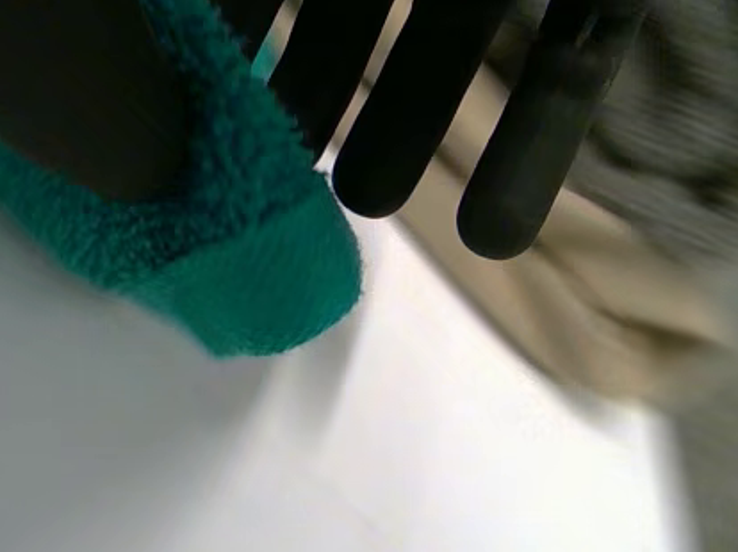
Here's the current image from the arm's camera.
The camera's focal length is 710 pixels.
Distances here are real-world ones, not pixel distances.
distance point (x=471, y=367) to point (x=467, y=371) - 0.2 centimetres.
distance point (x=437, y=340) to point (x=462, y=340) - 1.3 centimetres.
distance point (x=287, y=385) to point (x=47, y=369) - 5.6 centimetres.
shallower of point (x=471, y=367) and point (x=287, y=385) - Point (x=287, y=385).
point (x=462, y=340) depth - 22.2 centimetres.
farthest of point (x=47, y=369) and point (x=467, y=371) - Point (x=467, y=371).
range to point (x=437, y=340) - 21.2 centimetres.
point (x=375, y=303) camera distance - 20.1 centimetres.
